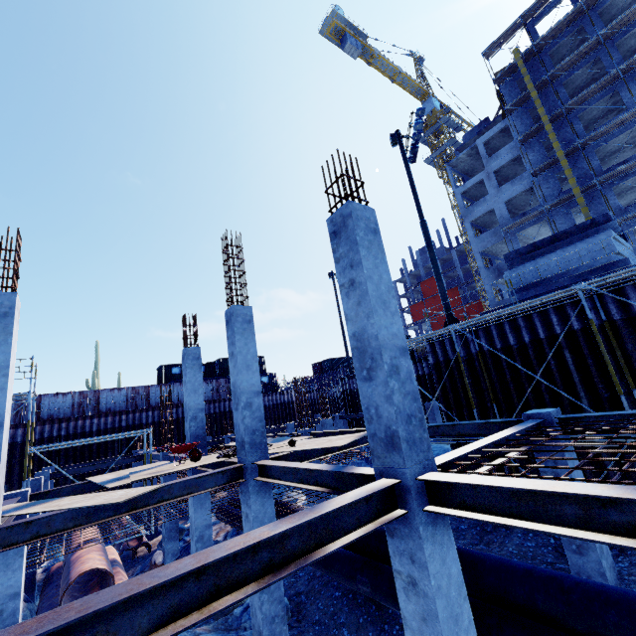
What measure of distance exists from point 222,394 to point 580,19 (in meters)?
50.9

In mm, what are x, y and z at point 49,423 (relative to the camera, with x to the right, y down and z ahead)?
(-20565, 8097, 24328)

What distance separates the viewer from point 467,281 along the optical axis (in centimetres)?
6044

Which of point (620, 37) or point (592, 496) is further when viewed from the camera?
point (620, 37)

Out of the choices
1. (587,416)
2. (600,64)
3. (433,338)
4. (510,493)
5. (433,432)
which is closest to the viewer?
(510,493)

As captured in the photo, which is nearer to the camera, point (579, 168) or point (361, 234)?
point (361, 234)

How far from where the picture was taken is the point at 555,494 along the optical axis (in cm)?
302

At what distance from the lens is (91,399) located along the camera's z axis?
28.2 meters

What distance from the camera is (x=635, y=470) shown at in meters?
3.40

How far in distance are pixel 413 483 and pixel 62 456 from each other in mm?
29977

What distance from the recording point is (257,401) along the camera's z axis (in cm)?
845

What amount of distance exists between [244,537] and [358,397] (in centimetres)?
2729

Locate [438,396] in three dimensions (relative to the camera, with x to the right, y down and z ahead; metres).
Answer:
(5.39, 3.48, 14.20)

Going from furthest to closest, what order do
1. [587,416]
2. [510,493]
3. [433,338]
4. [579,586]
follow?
1. [433,338]
2. [587,416]
3. [579,586]
4. [510,493]

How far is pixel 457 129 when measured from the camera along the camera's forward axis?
180ft

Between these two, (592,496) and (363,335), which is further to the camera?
(363,335)

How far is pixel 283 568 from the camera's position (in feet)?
10.0

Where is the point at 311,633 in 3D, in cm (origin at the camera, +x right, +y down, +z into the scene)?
(-17, 819, 825)

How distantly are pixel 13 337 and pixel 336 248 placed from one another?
6378 millimetres

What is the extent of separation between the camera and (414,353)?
2983cm

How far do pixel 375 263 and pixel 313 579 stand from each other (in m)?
10.4

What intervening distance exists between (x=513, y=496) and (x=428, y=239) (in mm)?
13984

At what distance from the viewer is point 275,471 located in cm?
721
